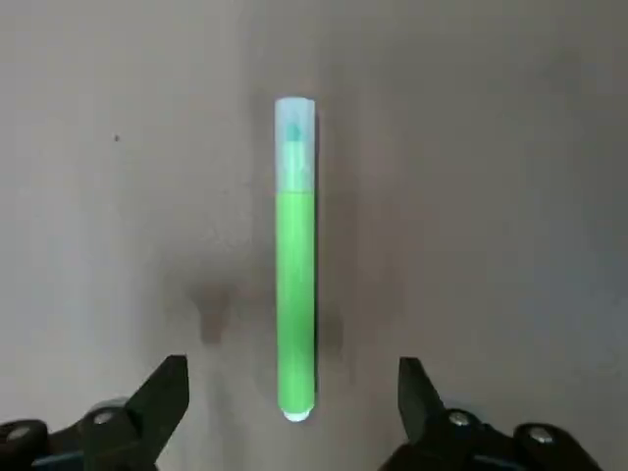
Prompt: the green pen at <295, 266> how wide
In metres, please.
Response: 0.016 m

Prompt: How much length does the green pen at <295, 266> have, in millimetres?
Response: 134 mm

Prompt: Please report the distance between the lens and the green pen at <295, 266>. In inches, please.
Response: 6.1 in

